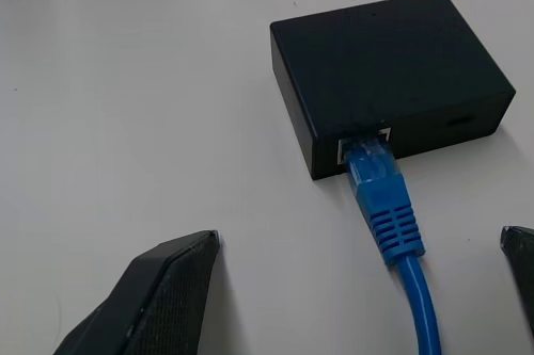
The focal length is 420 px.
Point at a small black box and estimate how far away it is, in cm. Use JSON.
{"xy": [399, 70], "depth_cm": 10.9}
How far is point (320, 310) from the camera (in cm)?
9.8
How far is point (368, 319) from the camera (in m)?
0.097
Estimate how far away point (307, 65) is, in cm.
10.9
